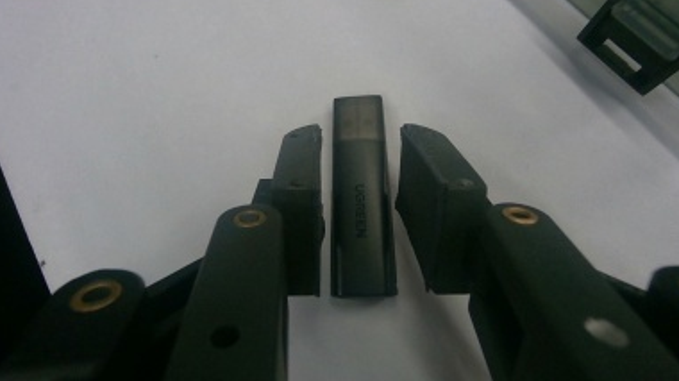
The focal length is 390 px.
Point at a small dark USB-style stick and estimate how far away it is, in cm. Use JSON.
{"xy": [363, 278], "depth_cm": 9.8}
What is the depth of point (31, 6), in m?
0.161
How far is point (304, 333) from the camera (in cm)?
11.2
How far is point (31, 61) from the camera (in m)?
0.153
